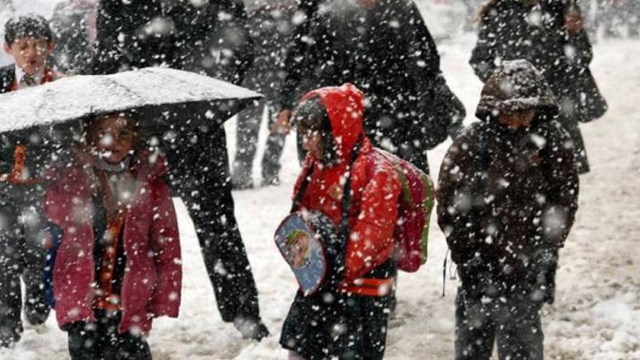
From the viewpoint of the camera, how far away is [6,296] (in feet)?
35.8

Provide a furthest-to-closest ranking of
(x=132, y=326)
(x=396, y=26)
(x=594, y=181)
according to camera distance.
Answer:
(x=594, y=181), (x=396, y=26), (x=132, y=326)

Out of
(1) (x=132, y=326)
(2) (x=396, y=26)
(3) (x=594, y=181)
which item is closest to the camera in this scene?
(1) (x=132, y=326)

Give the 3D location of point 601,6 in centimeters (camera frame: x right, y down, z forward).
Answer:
(682, -419, 4244)

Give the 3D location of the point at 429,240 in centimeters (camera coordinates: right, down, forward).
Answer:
(97, 53, 1546)

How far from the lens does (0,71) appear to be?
34.9ft

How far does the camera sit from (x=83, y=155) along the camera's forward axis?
314 inches

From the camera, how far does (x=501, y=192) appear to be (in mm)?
8422

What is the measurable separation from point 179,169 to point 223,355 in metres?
1.21

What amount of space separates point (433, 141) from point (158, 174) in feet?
14.8

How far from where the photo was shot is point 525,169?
27.6ft

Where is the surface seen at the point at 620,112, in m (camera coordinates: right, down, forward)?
(4.37, -0.99, 25.55)

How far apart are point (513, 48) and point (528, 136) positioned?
4.75 m

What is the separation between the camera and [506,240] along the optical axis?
844 cm

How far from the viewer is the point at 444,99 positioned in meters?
12.6

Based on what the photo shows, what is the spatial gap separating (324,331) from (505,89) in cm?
147

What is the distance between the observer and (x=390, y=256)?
8039mm

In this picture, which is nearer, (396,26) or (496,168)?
(496,168)

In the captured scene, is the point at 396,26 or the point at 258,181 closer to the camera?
the point at 396,26

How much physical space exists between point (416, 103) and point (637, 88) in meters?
17.6

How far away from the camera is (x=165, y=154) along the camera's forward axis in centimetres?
1036

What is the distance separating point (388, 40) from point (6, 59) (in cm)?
648
